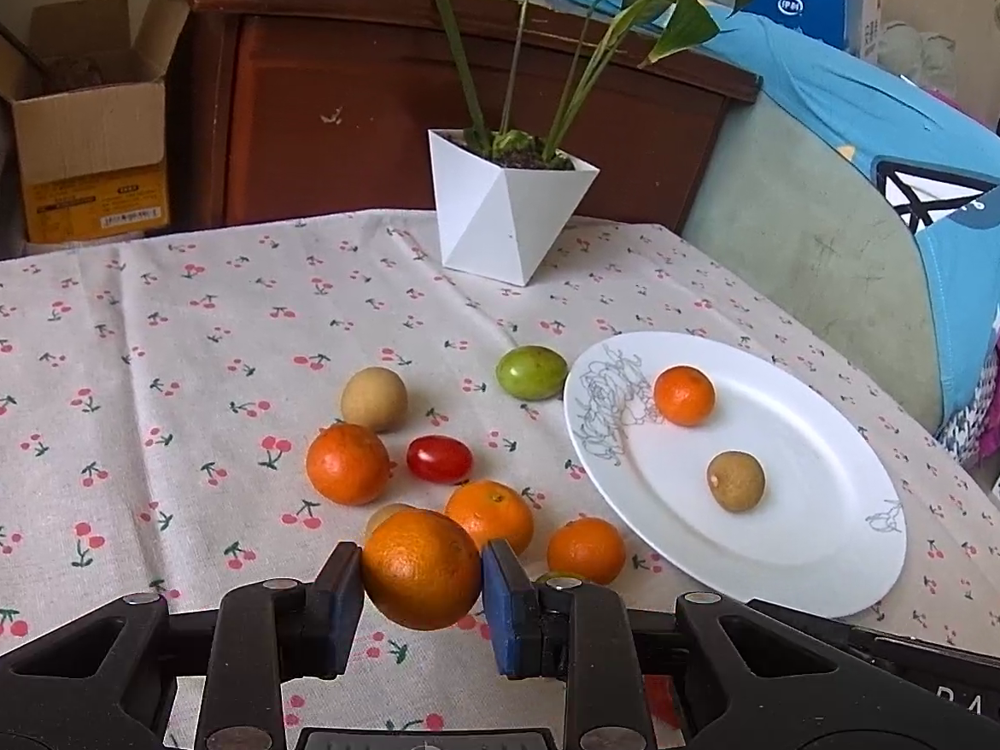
how wide would u say the green fruit near x=533, y=373 is
=> Maybe 3.5 cm.
Estimate how far the green fruit near x=533, y=373 lies from the orange near x=418, y=566 in the physical scene.
=> approx 18.2 cm
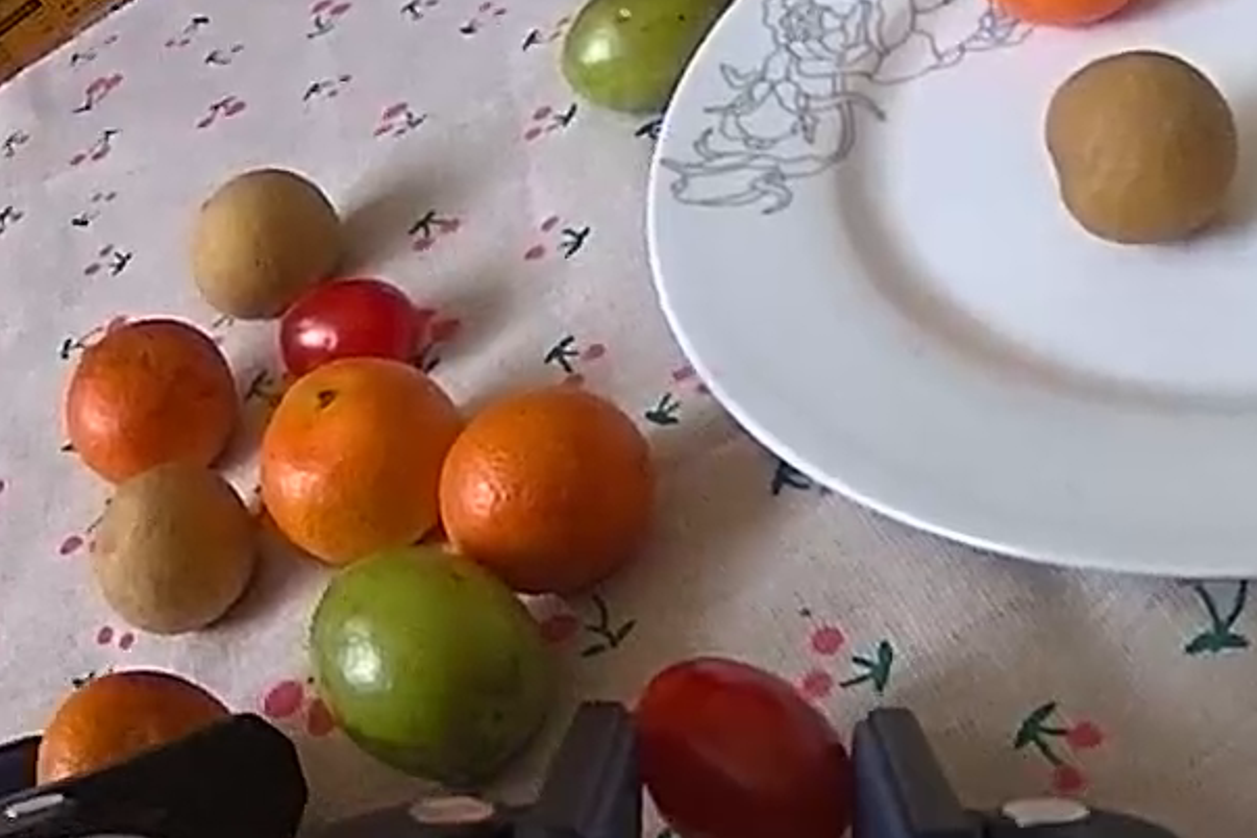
how wide would u say the orange near x=543, y=476 is
=> Maybe 2.9 cm.
Estimate how far the orange near x=543, y=476 lies from the green fruit near x=438, y=674 in the physical scene.
=> approx 3.1 cm
